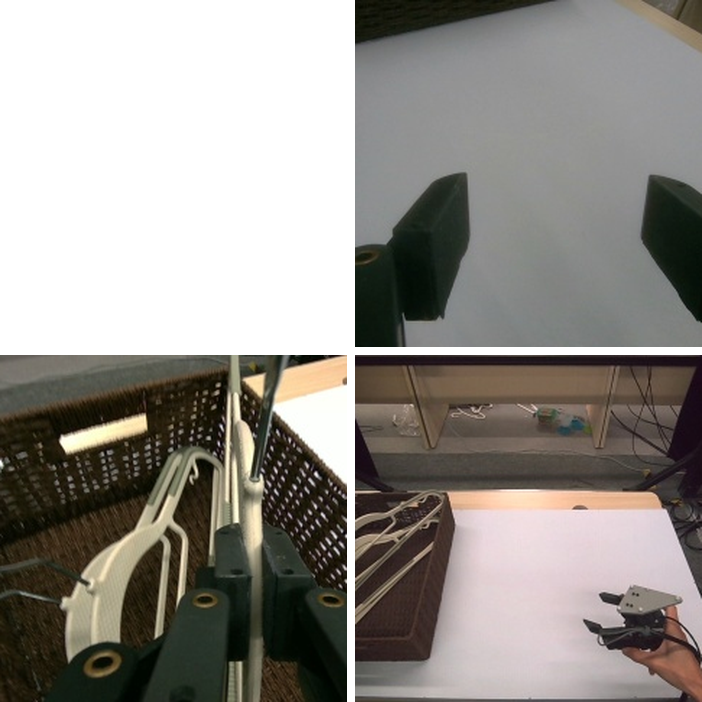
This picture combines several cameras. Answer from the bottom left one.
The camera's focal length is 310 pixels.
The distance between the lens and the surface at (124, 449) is 0.318 m.
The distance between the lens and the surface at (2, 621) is 0.256 m.
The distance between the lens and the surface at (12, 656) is 0.241 m.
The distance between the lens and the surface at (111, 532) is 0.325 m.
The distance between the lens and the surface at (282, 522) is 0.300 m.
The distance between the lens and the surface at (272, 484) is 0.292 m.
